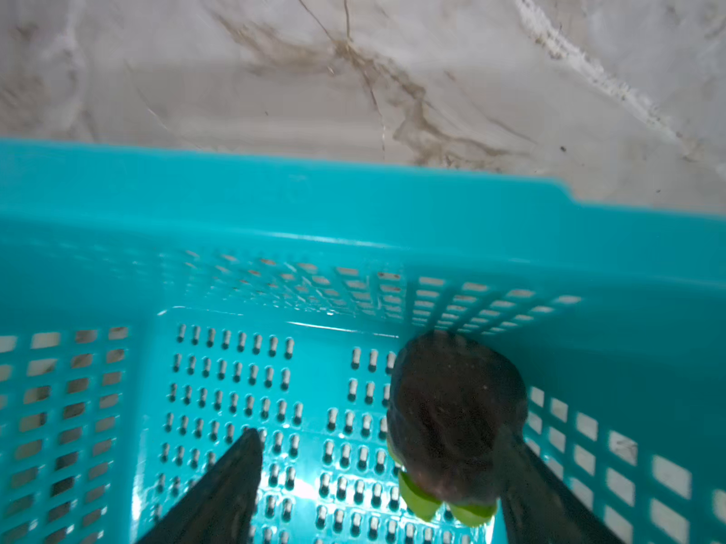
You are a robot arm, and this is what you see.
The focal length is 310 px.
Q1. How far back from the lens is the teal basket at pixel 279,197 (inches)? Number only.
A1. 2.4

Q2. Give me the range from the camera to the spot at pixel 312,108. Use inches. Number only.
A2. 6.8

Q3. please estimate depth for the spot at pixel 278,191
Use inches. Number only.
A3. 2.4

Q4. Which of the spot at pixel 625,410 and the spot at pixel 280,134 is at the greater distance from the camera?
A4. spot at pixel 280,134

Q5. Depth to the spot at pixel 26,380, please. Use inches. Number only.
A5. 5.2

Q6. I need to know which is nearer the camera, the spot at pixel 451,56 or the spot at pixel 645,403.
A6. spot at pixel 645,403

